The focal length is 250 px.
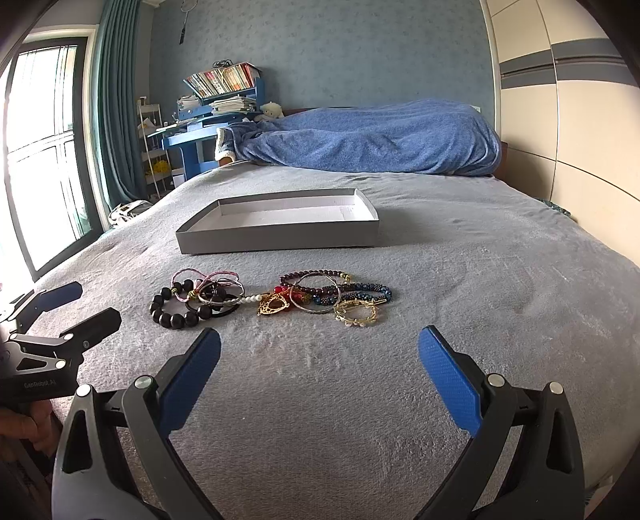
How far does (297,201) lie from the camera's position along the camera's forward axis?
483 mm

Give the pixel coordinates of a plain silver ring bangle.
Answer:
(318, 294)

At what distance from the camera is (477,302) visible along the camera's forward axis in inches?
8.22

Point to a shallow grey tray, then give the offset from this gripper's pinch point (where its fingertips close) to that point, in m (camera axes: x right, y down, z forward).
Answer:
(280, 240), offset (-0.049, -0.065, 0.193)

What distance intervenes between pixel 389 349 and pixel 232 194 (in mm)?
628

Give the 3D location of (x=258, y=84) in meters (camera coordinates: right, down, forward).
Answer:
(-0.442, -1.346, 1.472)

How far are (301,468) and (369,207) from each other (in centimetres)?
36.1

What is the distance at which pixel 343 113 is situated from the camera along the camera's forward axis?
117.0 cm

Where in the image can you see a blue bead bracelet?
[372,290]

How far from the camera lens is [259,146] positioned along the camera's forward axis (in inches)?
42.94

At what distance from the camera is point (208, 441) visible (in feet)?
0.353

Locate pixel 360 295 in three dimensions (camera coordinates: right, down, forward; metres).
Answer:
(0.042, 0.032, 0.231)

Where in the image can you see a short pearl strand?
[252,299]

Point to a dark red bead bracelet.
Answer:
(308, 276)

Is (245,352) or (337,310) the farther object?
(337,310)

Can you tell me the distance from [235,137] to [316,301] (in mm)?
1150

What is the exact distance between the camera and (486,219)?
42.4 cm

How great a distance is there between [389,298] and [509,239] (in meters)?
0.299

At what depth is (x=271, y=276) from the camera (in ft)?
0.905

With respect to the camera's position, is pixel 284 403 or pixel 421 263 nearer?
pixel 284 403

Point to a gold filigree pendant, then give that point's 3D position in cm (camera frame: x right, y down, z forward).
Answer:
(274, 306), at (-3.9, 4.1, 22.4)

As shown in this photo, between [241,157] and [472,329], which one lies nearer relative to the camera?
[472,329]

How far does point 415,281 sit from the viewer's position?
0.832 feet
